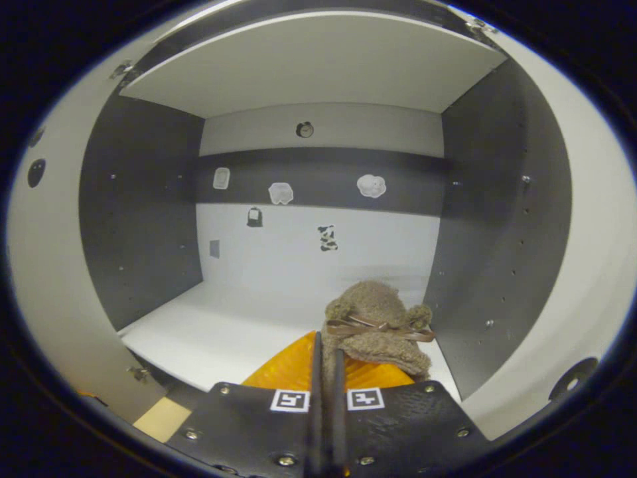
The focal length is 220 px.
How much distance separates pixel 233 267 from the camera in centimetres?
42.9

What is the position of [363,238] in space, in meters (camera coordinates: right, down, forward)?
(0.079, -0.001, 0.364)

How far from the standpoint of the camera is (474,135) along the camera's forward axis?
191 millimetres

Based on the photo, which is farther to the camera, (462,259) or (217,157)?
(217,157)

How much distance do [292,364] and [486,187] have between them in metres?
0.268

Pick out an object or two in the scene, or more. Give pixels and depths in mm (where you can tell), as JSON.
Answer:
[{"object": "shoe cabinet", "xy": [146, 219], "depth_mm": 276}, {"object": "fuzzy brown shoe", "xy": [378, 325]}]

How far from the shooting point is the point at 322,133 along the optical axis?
0.336 metres

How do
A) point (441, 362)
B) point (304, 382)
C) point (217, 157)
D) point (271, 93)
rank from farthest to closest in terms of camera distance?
point (217, 157) > point (271, 93) > point (441, 362) > point (304, 382)

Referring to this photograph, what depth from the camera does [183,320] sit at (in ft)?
0.957

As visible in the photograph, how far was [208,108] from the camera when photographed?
1.022 feet

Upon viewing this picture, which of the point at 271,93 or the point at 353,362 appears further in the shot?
the point at 271,93

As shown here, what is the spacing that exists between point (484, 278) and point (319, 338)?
187 mm

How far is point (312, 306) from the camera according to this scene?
39.0cm

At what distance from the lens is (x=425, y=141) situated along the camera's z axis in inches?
11.98

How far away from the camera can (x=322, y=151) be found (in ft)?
1.127

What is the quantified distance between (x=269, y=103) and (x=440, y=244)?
43.9 centimetres

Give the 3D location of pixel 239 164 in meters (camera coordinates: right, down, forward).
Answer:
(-0.157, -0.166, 0.376)

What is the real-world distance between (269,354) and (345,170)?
0.346m
